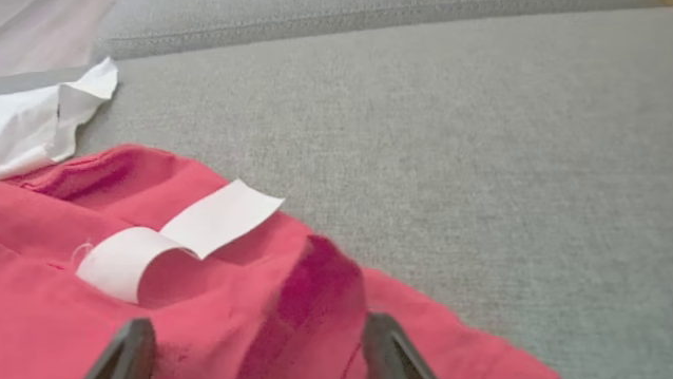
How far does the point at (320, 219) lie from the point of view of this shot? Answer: 17.1 centimetres
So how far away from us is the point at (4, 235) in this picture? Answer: 15.0 centimetres
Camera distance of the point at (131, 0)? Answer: 56.1 centimetres
